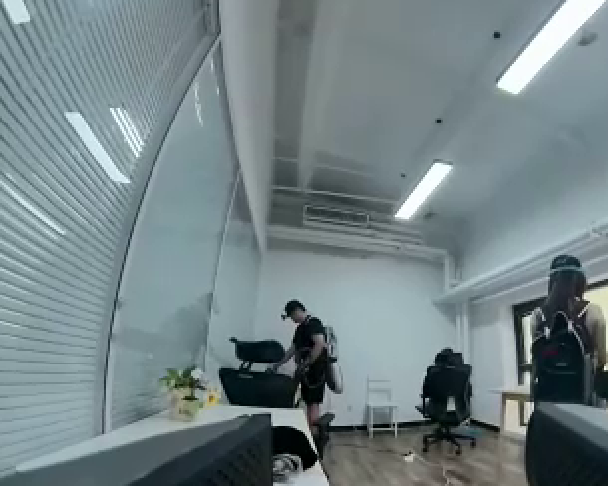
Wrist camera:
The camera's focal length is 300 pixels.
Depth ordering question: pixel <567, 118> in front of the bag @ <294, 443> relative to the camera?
No
